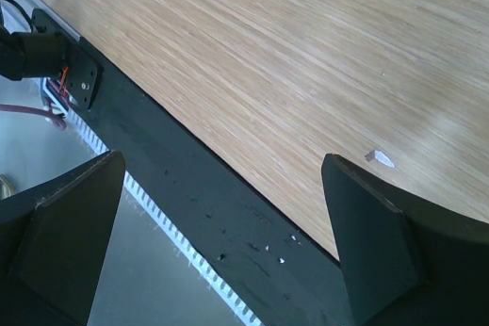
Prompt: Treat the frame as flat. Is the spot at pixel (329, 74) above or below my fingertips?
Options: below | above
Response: above

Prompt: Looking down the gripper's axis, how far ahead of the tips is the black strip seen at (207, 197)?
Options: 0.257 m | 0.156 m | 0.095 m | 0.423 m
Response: 0.095 m

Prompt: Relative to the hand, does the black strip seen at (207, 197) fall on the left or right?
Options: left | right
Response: left

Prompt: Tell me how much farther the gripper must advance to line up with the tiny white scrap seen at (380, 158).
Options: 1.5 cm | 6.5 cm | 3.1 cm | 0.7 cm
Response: 6.5 cm

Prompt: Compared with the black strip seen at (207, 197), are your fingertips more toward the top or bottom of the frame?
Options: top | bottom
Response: top

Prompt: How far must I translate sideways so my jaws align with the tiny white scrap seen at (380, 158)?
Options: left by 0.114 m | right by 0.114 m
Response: right by 0.114 m

